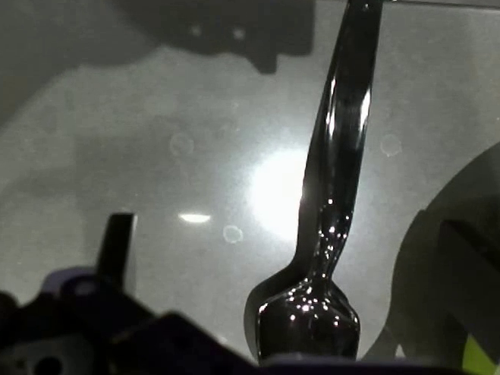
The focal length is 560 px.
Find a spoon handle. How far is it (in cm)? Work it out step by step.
Pixel: (331, 176)
Opposite edges: (312, 133), (363, 141)
Span in the image = sqrt((363 - 312)^2 + (141 - 133)^2) = 52 px
Physical span ≈ 2.6 cm
Distance from the camera = focal length * physical span / span in the image = 560 * 2.6 / 52 = 28.0 cm
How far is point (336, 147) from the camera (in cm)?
29.3
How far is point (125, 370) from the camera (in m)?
0.094
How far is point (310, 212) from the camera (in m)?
0.308
